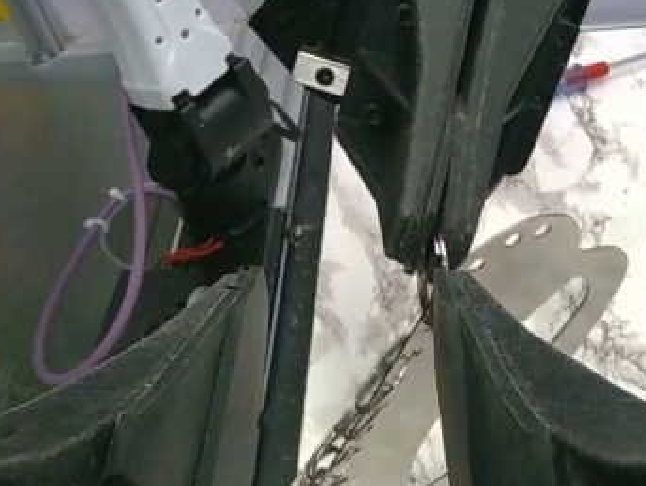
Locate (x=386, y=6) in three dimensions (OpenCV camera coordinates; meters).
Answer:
(0.018, -0.066, 0.202)

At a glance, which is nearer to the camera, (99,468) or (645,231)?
(99,468)

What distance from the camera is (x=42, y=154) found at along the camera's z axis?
0.708 metres

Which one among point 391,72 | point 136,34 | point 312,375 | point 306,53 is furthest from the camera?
point 312,375

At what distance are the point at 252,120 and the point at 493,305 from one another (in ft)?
1.368

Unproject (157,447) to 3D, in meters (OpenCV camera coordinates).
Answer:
(-0.016, 0.020, 0.077)

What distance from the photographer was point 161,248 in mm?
606

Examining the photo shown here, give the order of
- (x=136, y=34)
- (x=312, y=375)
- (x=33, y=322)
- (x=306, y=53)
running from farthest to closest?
1. (x=33, y=322)
2. (x=312, y=375)
3. (x=136, y=34)
4. (x=306, y=53)

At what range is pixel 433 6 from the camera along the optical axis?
170 millimetres

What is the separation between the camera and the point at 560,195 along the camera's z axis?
1.877 feet

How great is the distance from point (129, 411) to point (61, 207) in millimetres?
612

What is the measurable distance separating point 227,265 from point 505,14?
427 millimetres

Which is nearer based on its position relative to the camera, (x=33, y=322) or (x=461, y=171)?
(x=461, y=171)

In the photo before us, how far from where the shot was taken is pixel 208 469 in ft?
0.318

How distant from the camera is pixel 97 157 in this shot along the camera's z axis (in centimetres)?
69.0

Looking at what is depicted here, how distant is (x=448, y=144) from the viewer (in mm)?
160

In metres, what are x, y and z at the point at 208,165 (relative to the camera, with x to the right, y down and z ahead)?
(-0.076, -0.053, 0.504)

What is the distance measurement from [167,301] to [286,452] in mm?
156

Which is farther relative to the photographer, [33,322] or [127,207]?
[127,207]

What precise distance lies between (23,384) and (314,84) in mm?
403

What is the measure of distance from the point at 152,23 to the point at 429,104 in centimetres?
33.1

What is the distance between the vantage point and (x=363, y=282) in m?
0.551

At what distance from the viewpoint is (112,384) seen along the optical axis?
0.297ft
